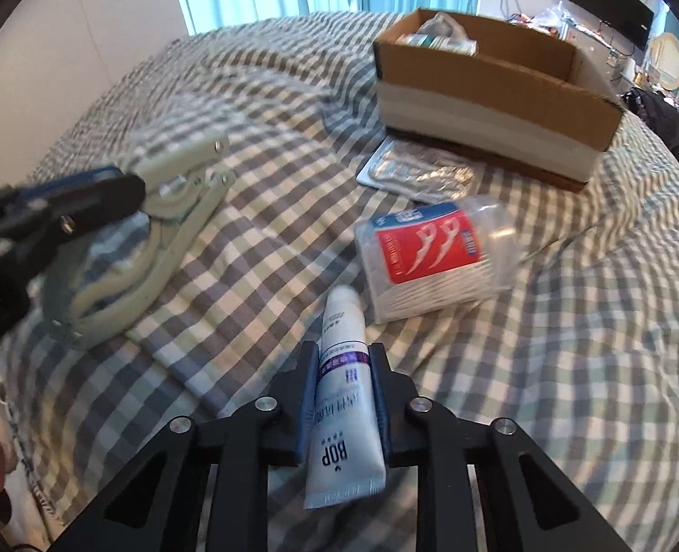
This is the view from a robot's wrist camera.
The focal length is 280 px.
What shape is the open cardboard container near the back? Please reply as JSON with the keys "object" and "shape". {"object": "cardboard box", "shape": "rectangular"}
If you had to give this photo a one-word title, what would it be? Grasp
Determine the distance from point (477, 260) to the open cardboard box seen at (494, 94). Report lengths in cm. about 13.9 cm
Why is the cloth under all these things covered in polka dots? The cloth doesn't have polka dots; it has a checked pattern.
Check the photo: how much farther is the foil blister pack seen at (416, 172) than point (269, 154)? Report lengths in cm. about 3.0 cm
